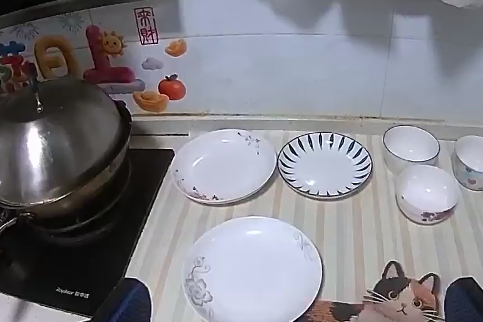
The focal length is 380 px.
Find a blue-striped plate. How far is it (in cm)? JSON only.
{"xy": [325, 164], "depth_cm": 75.7}
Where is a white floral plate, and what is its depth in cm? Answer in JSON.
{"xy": [226, 164], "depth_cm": 77.0}
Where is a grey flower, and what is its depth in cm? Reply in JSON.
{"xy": [253, 274], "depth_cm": 57.4}
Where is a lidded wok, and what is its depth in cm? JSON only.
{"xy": [55, 147], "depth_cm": 50.6}
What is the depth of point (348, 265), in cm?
59.0
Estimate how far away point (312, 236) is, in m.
0.64
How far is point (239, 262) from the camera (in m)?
0.59
